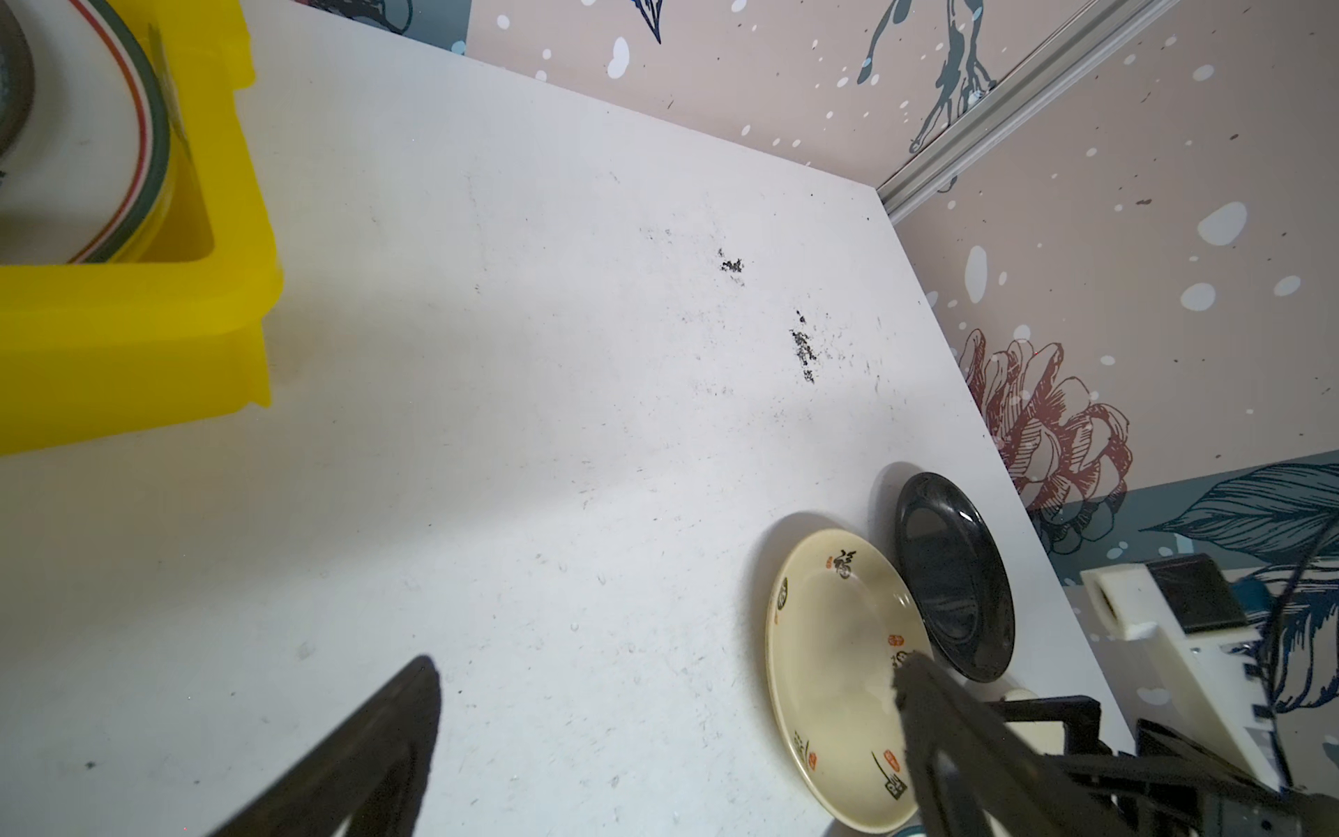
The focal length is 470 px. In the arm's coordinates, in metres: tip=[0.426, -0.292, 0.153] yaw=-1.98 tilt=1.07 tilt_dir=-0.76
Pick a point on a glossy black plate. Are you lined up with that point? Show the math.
Glossy black plate: at (952, 572)
Where the gripper would land if it went straight down: (484, 685)
Offset right in the picture ≈ 0.367 m
Offset up in the picture ≈ 0.074 m
Picture right, in the arm's axes = (cos(yaw), sin(yaw)) = (cos(-1.98), sin(-1.98)) = (-0.398, -0.917)
Picture up, in the arm's axes = (-sin(yaw), cos(yaw)) = (0.917, -0.398)
Move = offset right × picture right + offset up × picture up = 0.367 × (-0.398, -0.917) + 0.074 × (0.917, -0.398) = (-0.078, -0.366) m
Goal = tip + move = (0.426, -0.292) + (-0.078, -0.366) = (0.348, -0.658) m
Distance to move = √((-0.078)² + (-0.366)²) = 0.374 m
Lined up (within 0.02 m)? 0.374 ≥ 0.02, so no
